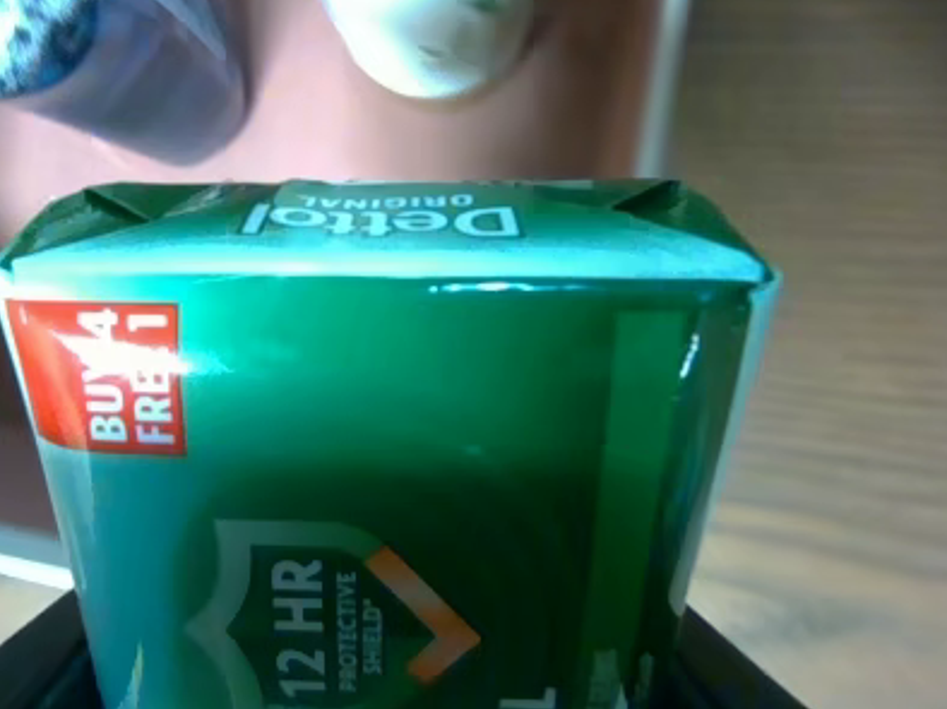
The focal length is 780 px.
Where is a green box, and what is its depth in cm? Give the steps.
Pixel: (383, 388)
Edges: (48, 479), (714, 475)
Span in the image = √((714 − 48)² + (479 − 475)²) = 666 px
True span ≈ 4.9 cm
Distance = focal length × true span ÷ span in the image = 780 × 4.9 ÷ 666 = 5.7 cm
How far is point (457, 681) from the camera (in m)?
0.063
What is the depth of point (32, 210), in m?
0.243
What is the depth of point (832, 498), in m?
0.213
